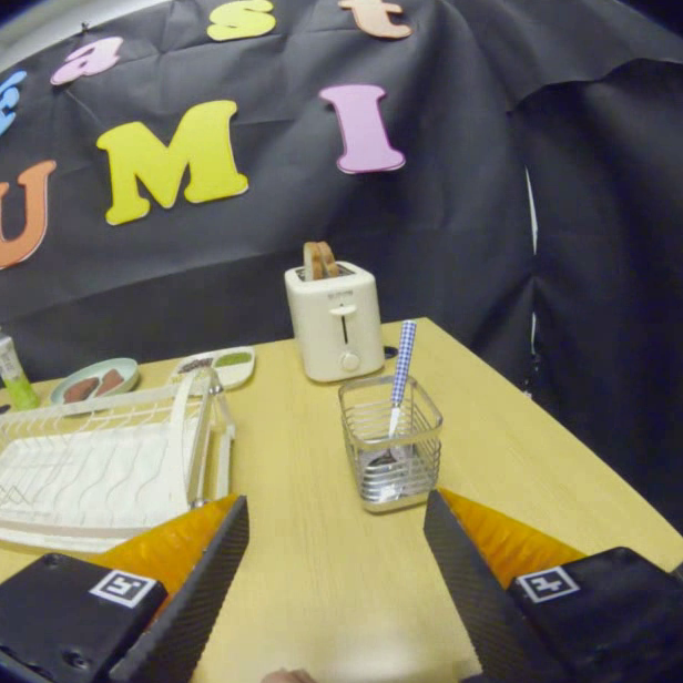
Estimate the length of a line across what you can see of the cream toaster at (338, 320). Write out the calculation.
Real span ≈ 12.4 cm
Opposite edges: (292, 328), (378, 314)
Span in pixels = √((378 − 292)² + (328 − 314)²) = 87 px
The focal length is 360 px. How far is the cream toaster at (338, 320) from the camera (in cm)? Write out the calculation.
Distance = focal length × real span / span in pixels = 360 × 12.4 / 87 = 51.3 cm
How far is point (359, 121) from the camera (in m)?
0.66
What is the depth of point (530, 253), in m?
0.84
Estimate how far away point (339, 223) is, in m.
0.75
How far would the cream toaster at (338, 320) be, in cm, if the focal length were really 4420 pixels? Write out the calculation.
Distance = focal length × real span / span in pixels = 4420 × 12.4 / 87 = 630.0 cm
